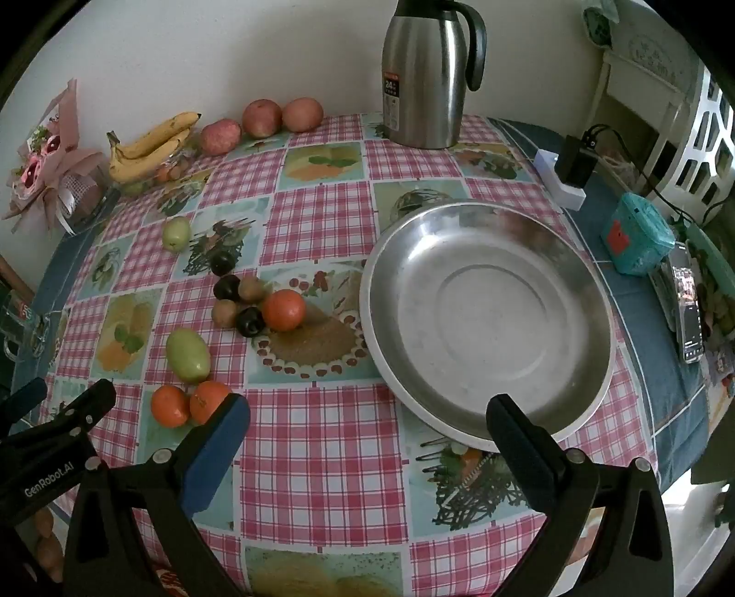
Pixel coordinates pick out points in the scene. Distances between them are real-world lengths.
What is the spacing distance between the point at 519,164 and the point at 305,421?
1.481 ft

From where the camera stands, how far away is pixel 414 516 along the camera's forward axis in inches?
6.24

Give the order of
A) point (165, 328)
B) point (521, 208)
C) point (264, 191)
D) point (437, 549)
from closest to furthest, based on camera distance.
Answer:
1. point (437, 549)
2. point (165, 328)
3. point (521, 208)
4. point (264, 191)

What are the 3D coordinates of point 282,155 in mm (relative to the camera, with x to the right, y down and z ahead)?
(-130, -249, 374)

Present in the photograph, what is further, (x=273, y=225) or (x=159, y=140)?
(x=159, y=140)

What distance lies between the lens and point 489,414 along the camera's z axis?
0.308 feet

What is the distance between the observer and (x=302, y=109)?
0.379 metres

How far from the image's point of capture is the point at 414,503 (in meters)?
0.164

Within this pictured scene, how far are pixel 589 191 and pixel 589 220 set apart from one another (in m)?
0.100

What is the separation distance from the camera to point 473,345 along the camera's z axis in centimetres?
22.2

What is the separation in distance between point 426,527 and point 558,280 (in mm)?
256

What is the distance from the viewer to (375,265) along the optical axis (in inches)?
8.83

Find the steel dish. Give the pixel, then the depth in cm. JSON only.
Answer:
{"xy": [487, 317], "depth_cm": 23.4}

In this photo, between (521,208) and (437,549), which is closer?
(437,549)

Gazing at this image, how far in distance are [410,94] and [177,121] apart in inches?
16.32

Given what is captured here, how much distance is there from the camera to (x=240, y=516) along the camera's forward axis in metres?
0.158

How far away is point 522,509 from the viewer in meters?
0.149

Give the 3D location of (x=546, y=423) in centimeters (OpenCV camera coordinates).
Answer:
(13.7, 8.2, 17.0)
